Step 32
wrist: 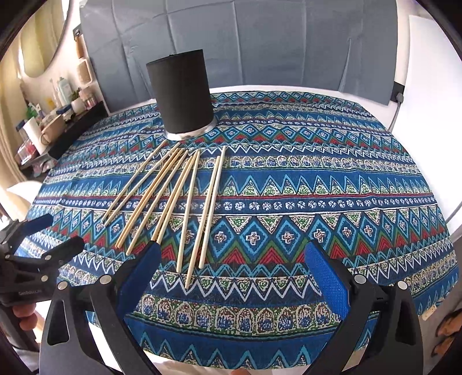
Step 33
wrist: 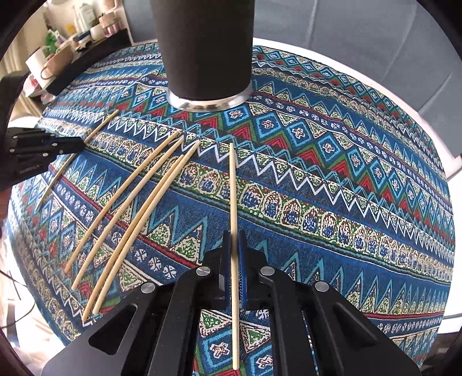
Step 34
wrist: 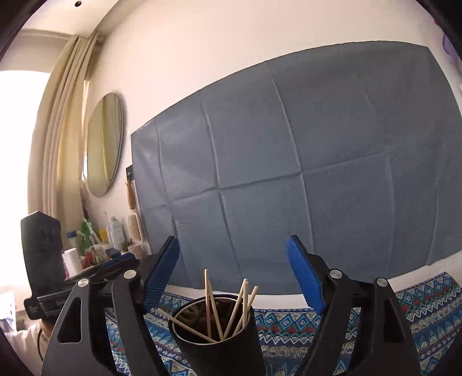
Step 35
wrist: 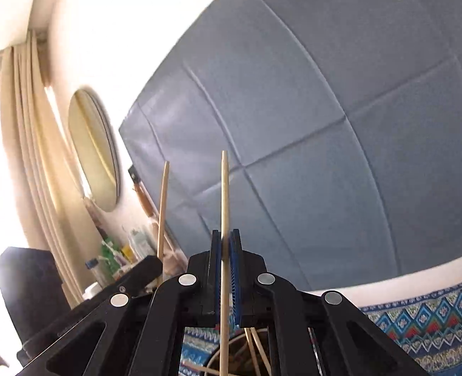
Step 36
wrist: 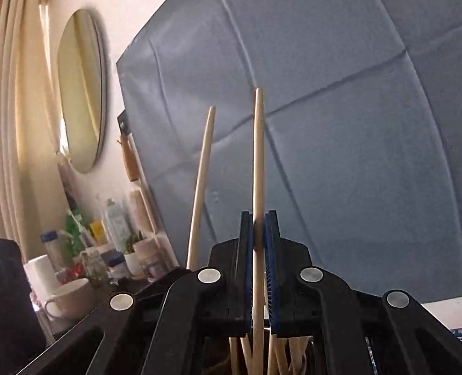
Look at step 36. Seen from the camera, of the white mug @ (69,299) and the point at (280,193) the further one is the white mug @ (69,299).
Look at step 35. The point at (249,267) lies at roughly 9.3 centimetres from the camera.
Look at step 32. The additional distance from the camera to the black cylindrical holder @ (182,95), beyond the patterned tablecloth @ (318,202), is 6.5 centimetres.
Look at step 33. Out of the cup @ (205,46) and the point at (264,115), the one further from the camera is the point at (264,115).
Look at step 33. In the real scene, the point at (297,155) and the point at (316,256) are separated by 9.5 centimetres, point to point.
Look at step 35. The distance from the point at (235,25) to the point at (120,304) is 39.5 centimetres.
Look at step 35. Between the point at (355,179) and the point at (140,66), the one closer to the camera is the point at (355,179).
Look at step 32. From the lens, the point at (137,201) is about 23.2 centimetres away.
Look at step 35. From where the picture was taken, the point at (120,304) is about 6.3 centimetres away.
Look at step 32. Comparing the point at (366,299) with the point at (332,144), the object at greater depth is the point at (332,144).
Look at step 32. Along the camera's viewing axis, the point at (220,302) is 14.0 centimetres out.
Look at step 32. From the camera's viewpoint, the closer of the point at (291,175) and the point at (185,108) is the point at (291,175).
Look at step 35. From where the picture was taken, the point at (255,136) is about 36.5 centimetres away.
